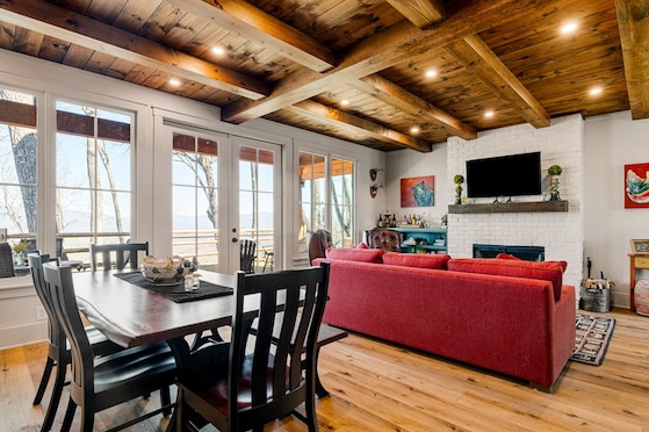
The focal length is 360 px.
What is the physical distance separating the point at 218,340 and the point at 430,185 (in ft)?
16.6

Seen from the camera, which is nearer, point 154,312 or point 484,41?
point 154,312

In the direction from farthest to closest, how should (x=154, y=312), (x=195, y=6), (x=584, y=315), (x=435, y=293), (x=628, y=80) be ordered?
(x=584, y=315) > (x=628, y=80) > (x=435, y=293) > (x=195, y=6) > (x=154, y=312)

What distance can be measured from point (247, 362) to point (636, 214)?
5.19 m

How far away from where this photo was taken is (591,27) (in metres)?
2.60

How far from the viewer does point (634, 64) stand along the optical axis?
2875 millimetres

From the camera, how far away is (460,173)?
576 centimetres

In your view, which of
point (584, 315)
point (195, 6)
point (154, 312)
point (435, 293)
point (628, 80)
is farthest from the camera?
point (584, 315)

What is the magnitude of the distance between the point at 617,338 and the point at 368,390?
8.74 feet

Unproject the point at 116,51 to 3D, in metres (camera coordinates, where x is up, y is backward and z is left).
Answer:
(1.26, -2.79, 1.59)

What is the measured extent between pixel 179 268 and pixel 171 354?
60cm

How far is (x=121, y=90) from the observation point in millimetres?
3762

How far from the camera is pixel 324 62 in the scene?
293 cm

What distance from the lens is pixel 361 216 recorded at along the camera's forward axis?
6733mm

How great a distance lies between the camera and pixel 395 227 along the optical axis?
6867 mm

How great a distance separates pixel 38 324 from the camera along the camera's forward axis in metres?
3.34

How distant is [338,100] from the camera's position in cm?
432

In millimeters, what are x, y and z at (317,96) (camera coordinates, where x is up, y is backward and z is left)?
(1426, -4262, 77)

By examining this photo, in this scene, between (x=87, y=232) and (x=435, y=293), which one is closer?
(x=435, y=293)

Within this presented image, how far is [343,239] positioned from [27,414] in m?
4.84

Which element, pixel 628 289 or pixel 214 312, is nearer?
pixel 214 312

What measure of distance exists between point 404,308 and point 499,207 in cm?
305

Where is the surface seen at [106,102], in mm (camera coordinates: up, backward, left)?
(1145, -3673, 2199)
